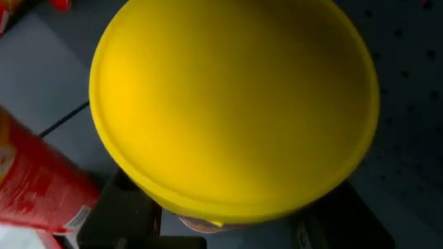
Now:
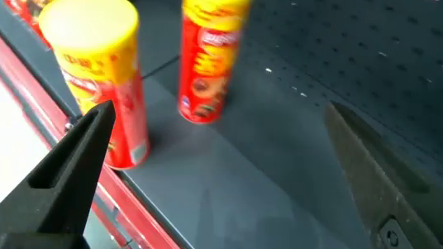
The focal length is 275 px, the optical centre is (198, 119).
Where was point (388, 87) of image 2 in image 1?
[437, 133]
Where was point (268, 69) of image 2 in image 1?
hidden
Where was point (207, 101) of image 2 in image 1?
hidden
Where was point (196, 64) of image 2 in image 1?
hidden
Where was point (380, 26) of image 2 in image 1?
[441, 49]
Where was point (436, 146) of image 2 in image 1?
out of view
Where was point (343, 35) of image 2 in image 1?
[375, 54]
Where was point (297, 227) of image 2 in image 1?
out of view
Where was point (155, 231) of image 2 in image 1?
out of view
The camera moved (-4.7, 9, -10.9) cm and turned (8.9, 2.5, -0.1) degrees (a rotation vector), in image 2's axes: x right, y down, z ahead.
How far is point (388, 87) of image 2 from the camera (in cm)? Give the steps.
In image 1: (437, 133)
Lens distortion: small
Without the rotation = (437, 133) rotated by (-8.9, -2.5, 0.1) degrees = (421, 176)
Shift in y = 176 − 87 = 89 px
Pixels from centre = 176 − 119 = 57 px
Depth = (focal length × move down − pixels from centre × move ahead) ÷ shift = (275 × 9 − 57 × (-10.9)) ÷ 89 = (2475 − (-621.3)) ÷ 89 = 3096.3 ÷ 89 = 34.8 cm
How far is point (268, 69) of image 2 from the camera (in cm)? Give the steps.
In image 1: hidden, so can't triangulate
Depth by eye ≈ 46.5 cm
